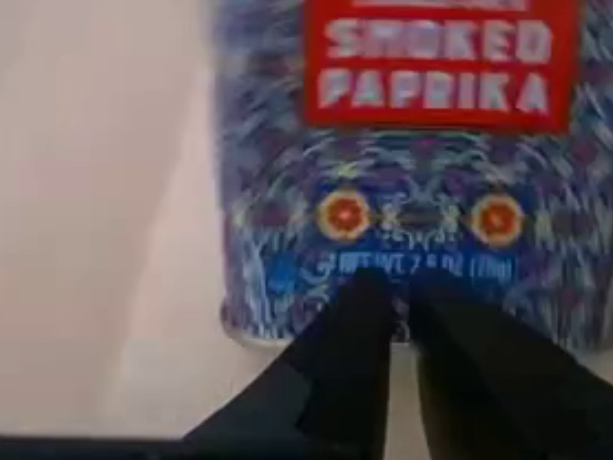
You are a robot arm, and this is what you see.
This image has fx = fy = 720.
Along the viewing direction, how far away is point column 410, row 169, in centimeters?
About 10cm.

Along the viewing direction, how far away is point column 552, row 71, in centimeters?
About 9cm.

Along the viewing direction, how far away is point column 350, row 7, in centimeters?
About 9cm.

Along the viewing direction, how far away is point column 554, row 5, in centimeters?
About 8cm.

